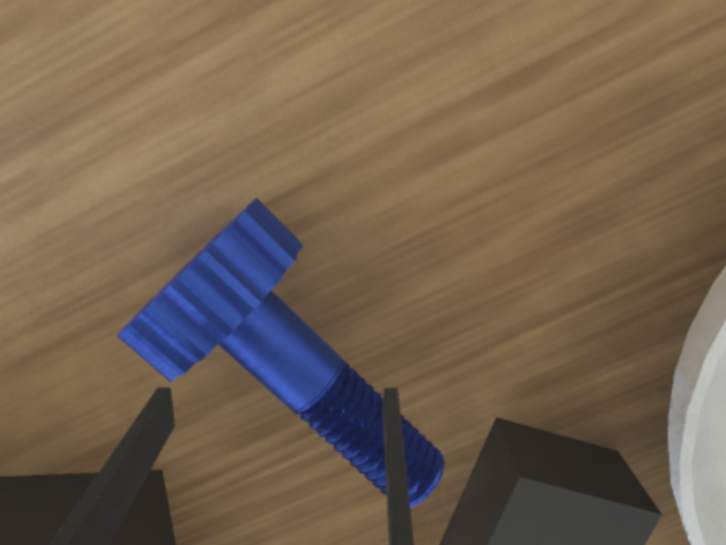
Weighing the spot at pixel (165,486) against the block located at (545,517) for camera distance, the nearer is the block located at (545,517).
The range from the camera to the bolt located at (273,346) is 0.143 metres.
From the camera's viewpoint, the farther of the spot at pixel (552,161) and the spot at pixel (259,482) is the spot at pixel (259,482).
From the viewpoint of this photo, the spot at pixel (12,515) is 0.174 metres away.
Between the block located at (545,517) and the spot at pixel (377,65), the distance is 0.133 metres.
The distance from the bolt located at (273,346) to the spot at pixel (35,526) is 0.096 metres.
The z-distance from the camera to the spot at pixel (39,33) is 0.151 metres.
